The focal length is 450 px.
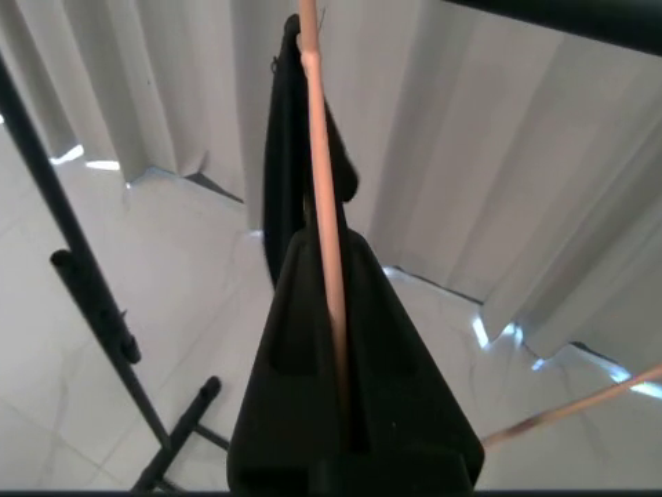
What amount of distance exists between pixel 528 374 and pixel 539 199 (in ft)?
1.676

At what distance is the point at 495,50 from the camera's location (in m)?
0.895

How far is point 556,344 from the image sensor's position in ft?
4.157

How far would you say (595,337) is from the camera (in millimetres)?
1307

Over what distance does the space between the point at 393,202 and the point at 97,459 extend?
1.006 meters

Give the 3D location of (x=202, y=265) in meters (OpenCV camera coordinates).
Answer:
(-0.411, 0.055, 1.394)

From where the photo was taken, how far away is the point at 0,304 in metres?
1.218

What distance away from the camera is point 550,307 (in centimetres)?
123.5

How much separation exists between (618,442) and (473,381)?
1.223 feet

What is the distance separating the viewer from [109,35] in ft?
4.119

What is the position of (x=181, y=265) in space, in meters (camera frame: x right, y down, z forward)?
(-0.476, 0.055, 1.386)

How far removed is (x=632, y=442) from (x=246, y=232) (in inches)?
48.18

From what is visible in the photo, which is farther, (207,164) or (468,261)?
(207,164)

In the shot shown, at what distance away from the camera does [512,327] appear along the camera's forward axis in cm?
137.0

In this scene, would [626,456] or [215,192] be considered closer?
[626,456]

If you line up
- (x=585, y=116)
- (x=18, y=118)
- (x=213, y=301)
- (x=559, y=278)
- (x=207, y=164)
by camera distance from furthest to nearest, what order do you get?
(x=207, y=164) → (x=213, y=301) → (x=559, y=278) → (x=585, y=116) → (x=18, y=118)

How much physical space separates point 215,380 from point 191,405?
88 millimetres

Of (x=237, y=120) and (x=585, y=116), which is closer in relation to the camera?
(x=585, y=116)

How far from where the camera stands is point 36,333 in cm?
118.2

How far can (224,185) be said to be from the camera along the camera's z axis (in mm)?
1577

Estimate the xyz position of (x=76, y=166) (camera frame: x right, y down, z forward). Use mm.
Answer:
(-960, -310, 1600)

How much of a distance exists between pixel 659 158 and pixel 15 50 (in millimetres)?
1716

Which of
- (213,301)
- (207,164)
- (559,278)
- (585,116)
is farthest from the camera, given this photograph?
(207,164)
